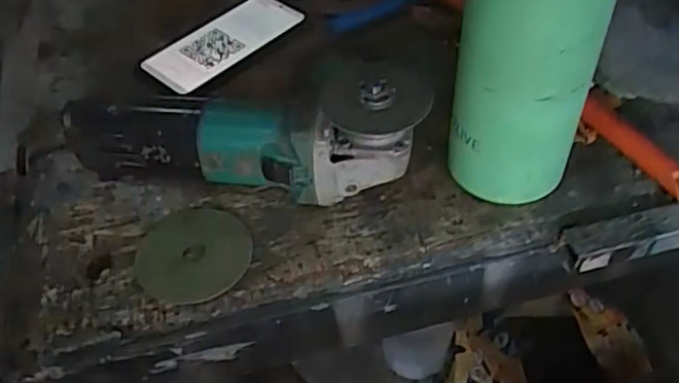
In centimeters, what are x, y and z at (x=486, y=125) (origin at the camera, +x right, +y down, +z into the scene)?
(9.9, -4.5, 43.5)

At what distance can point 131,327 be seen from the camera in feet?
1.41

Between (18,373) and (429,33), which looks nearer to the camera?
(18,373)

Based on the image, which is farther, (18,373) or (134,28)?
(134,28)

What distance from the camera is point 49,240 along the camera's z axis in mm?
472

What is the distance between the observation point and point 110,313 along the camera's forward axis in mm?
435

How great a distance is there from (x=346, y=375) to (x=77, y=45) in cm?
76.6

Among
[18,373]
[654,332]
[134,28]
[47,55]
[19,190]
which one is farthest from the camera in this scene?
[654,332]

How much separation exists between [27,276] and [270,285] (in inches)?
6.85

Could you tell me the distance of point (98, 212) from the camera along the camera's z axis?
0.48 meters

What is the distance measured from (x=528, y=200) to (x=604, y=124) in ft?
0.33

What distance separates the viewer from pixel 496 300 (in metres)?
0.51

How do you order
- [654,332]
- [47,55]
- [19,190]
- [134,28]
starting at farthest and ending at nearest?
[654,332]
[134,28]
[47,55]
[19,190]

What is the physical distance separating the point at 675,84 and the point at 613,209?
10.4 cm

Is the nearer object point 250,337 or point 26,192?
point 250,337

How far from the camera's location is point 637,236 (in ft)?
1.49

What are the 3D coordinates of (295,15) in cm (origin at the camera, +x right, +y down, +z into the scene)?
(-4.2, -16.7, 61.3)

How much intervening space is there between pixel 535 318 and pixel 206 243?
0.80 metres

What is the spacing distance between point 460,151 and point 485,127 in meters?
0.04

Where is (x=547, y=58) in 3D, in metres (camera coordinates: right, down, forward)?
(0.123, -0.079, 0.380)

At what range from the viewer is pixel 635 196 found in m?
0.48

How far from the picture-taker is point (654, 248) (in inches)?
18.33

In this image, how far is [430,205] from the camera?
48.1cm
